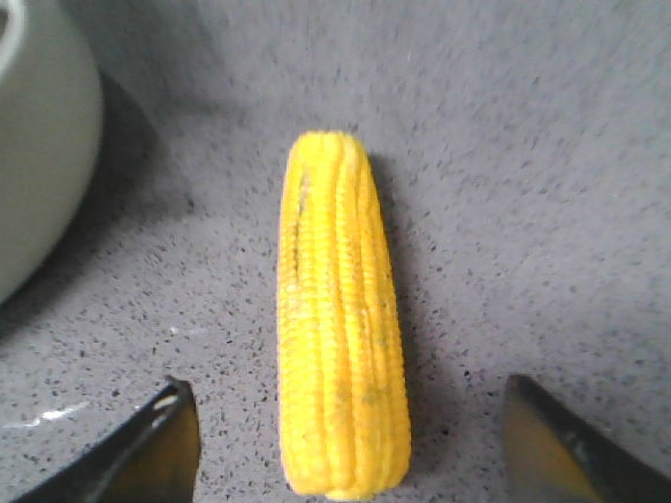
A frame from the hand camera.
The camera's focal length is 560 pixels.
Input: Gripper needs to face the yellow corn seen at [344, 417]. What's the shift across and up/down, in cm?
Output: 0.1 cm left, 4.8 cm down.
Input: Teleop check — nudging the hand 10 cm forward, would it still be short of the yellow corn?
Output: No.
